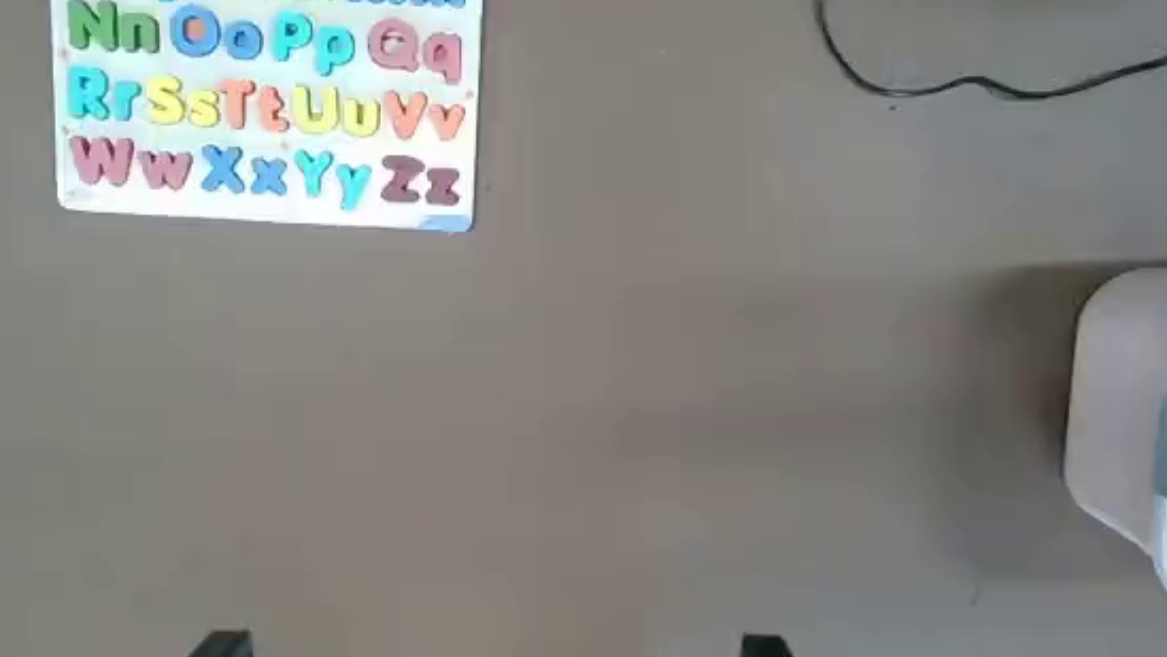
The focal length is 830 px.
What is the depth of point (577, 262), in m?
0.61
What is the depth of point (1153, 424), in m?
0.52
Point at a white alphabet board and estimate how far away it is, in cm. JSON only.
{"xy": [268, 49], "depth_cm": 57.9}
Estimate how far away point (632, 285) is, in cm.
61.9
